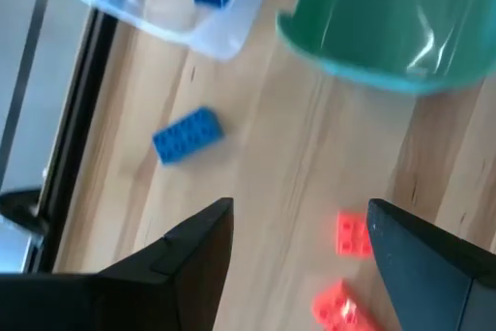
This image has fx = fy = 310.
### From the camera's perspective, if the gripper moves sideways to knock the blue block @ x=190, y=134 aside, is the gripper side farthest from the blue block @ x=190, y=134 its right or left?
right

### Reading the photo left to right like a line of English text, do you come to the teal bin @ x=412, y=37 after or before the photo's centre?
after

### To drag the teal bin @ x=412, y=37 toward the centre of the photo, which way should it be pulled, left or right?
left

